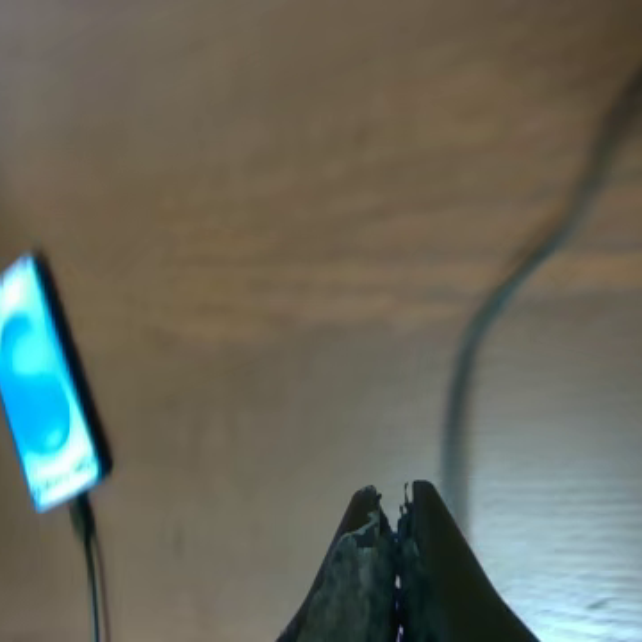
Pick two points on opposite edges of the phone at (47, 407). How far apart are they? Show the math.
True size ≈ 15.8 cm
Opposite edges: (5, 271), (75, 495)
Apparent size = √((75 - 5)² + (495 - 271)²) = 235 px
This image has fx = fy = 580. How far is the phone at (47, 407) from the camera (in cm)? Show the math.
Depth = focal length · true size / apparent size = 580 · 15.8 / 235 = 39.0 cm
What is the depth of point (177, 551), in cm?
33.9
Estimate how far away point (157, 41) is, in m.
0.345
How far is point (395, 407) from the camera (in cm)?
28.2
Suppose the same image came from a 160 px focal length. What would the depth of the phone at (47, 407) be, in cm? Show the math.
Depth = focal length · true size / apparent size = 160 · 15.8 / 235 = 10.8 cm
